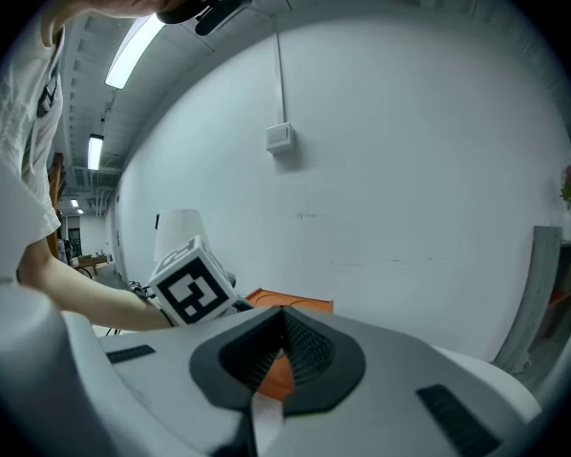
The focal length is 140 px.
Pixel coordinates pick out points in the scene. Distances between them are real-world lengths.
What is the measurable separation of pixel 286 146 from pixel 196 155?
0.54m

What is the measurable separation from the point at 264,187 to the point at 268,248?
20.9 centimetres

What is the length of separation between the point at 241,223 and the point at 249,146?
29.8 centimetres

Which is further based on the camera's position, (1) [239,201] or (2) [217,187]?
(2) [217,187]

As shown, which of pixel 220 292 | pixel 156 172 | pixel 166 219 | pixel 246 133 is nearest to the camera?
pixel 220 292

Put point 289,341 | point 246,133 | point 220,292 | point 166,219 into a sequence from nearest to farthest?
point 289,341 < point 220,292 < point 166,219 < point 246,133

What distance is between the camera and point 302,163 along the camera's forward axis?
1.423 feet

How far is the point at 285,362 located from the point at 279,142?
0.57 m

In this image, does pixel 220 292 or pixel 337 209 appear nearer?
pixel 220 292

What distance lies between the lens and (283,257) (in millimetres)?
474

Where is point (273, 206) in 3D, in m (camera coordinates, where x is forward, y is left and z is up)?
(0.479, 0.040, 0.072)

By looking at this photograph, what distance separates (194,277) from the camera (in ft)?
0.38

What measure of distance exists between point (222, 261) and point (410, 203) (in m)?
0.70

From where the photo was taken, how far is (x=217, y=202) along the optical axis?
0.58 m

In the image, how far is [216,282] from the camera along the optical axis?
0.12 metres

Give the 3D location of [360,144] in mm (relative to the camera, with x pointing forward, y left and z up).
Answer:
(363, -219, 244)

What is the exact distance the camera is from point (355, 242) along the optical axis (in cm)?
38.6

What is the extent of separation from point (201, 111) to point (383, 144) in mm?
923

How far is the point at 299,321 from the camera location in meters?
0.08

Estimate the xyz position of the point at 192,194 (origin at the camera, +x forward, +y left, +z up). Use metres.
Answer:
(0.656, 0.478, 0.178)

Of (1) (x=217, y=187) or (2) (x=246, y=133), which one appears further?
(1) (x=217, y=187)

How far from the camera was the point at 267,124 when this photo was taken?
1.548 feet

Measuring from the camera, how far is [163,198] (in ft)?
2.64
